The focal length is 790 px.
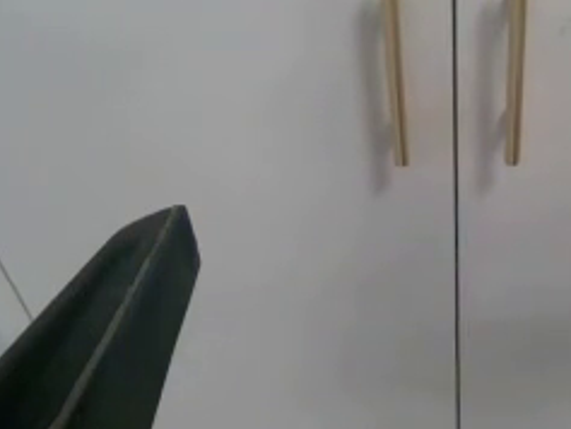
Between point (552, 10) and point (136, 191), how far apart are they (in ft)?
1.108

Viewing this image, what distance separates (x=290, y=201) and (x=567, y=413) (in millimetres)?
392

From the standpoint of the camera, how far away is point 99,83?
56.7cm

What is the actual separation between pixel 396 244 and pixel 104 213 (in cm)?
23.2

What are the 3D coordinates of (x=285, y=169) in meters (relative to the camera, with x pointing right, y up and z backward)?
(0.003, 0.033, -0.597)

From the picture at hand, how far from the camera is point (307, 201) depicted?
2.016 ft

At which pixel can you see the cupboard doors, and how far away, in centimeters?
(266, 181), 60.7 centimeters

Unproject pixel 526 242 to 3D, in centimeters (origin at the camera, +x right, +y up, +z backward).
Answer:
(19.8, -2.2, -61.7)

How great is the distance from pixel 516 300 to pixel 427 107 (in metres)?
0.218

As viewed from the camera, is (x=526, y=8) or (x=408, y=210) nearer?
(x=526, y=8)

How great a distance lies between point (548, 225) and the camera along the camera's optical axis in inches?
23.71

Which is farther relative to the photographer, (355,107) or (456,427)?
(456,427)

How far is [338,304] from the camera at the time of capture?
690 millimetres

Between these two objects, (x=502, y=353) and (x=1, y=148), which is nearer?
(x=1, y=148)

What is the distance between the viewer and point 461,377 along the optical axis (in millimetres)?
742

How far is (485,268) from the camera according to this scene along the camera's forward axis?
64.2cm

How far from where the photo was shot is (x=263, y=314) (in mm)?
710

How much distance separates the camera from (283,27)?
0.518 meters
